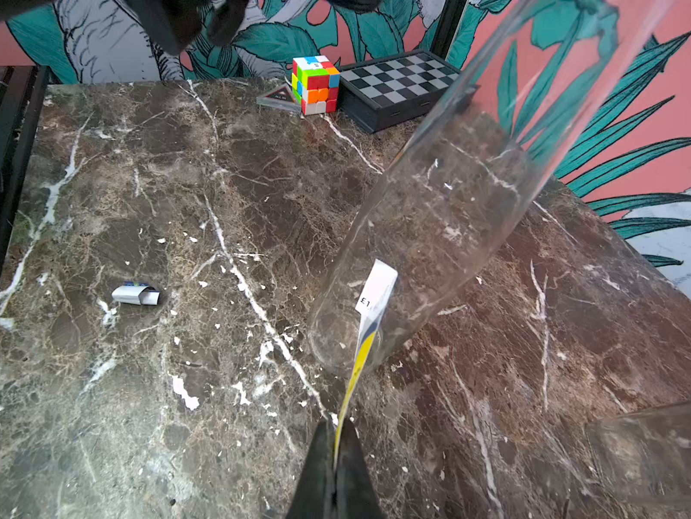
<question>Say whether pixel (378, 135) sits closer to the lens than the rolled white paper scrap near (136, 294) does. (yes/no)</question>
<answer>No.</answer>
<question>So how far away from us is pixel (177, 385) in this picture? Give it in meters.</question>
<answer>0.220m.</answer>
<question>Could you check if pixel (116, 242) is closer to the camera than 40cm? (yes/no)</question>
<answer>Yes.</answer>
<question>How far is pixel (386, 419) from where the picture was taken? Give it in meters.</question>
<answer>0.235m.</answer>
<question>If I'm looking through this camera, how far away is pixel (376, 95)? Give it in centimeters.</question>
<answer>46.2cm.</answer>
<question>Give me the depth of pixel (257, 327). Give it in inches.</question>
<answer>10.2in.</answer>
